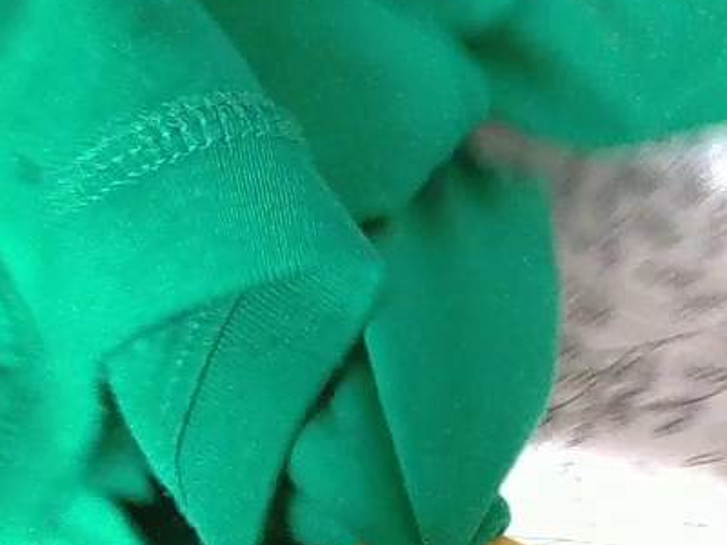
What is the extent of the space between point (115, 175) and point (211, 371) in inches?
1.30

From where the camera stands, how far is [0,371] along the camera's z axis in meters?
0.15

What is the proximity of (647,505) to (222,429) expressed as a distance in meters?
0.14

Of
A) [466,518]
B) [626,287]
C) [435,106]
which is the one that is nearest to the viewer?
[466,518]

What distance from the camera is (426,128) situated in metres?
0.17

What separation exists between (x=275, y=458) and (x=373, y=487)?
15 millimetres

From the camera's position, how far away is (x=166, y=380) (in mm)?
100

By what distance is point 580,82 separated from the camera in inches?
8.01

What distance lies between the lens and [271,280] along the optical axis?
98 mm

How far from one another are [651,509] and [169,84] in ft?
0.54

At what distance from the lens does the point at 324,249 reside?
0.327ft

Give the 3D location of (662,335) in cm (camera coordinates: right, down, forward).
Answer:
(8.6, 1.8, 19.8)

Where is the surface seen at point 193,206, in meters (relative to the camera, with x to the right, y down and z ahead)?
(-0.024, -0.009, 0.103)

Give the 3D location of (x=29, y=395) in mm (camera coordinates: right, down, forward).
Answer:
(-66, 24, 145)

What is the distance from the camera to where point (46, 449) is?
0.488 ft

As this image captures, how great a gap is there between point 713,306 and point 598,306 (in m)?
0.03

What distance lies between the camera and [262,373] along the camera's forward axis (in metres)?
0.10

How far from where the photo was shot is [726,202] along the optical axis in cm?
20.3

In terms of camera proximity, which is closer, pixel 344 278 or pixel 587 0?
pixel 344 278

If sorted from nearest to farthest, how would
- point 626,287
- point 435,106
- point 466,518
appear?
point 466,518, point 435,106, point 626,287

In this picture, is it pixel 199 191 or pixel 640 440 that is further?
pixel 640 440

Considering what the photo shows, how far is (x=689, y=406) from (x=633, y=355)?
21 millimetres

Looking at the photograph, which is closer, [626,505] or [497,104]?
[626,505]
